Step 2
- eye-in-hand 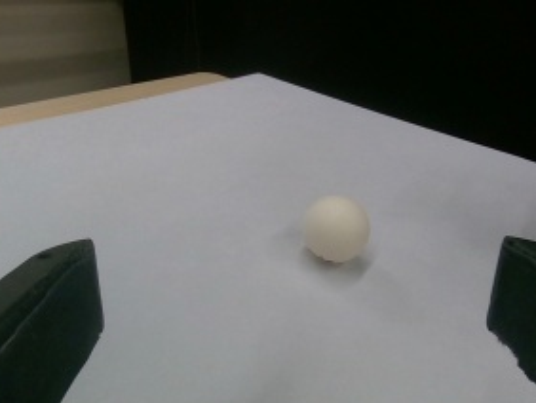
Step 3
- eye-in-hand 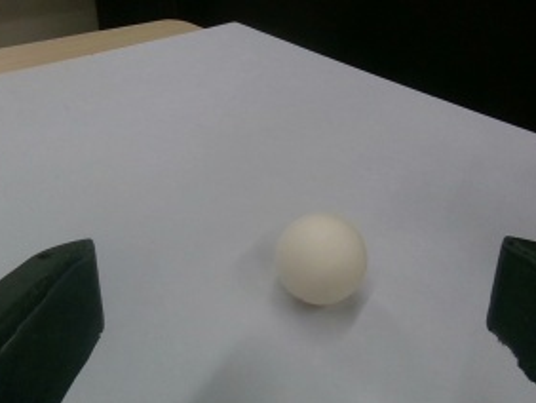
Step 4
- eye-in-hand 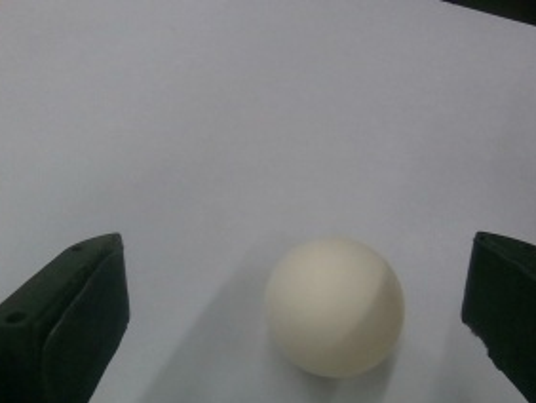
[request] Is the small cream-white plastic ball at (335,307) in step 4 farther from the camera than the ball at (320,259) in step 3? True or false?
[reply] False.
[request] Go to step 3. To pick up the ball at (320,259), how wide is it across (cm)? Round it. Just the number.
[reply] 4
